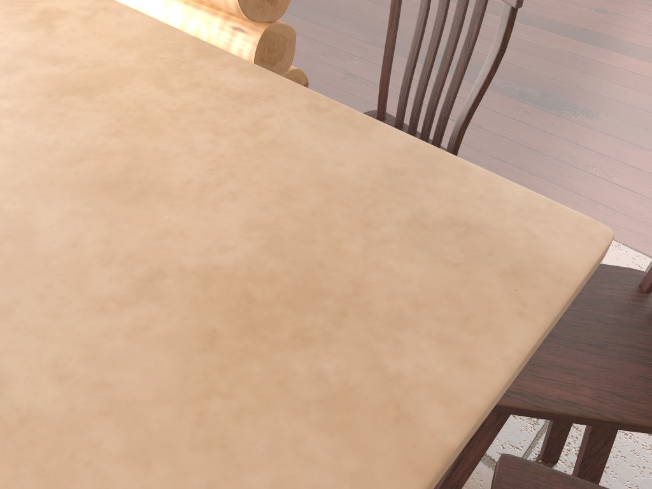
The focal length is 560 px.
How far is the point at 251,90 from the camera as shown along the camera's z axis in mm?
1016

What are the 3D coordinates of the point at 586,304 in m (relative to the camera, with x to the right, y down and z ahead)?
(0.54, 0.12, 1.17)

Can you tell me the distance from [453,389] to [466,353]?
0.16 feet

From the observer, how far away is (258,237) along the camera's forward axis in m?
0.75

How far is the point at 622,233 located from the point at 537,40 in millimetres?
1898

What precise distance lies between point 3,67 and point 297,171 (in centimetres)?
67

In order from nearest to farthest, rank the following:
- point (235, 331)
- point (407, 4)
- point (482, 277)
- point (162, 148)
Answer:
point (235, 331) < point (482, 277) < point (162, 148) < point (407, 4)

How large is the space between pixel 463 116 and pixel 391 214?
2.45 feet

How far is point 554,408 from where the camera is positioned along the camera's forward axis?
1.01 meters

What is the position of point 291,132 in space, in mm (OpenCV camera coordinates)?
(-56, -183, 921)

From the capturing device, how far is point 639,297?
1.18m

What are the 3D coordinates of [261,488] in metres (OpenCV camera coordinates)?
(-0.06, 0.22, 0.52)

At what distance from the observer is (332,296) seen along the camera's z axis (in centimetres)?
68

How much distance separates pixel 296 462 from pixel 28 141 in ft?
2.30

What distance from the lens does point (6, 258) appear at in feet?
2.39

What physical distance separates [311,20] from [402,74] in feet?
3.27

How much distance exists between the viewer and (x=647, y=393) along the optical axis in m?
1.03

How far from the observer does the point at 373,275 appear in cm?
70

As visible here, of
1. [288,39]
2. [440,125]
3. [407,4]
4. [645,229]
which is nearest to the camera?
[440,125]

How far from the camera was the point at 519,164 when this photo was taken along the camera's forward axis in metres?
2.89

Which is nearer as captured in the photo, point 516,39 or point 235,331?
point 235,331

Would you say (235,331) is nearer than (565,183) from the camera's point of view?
Yes
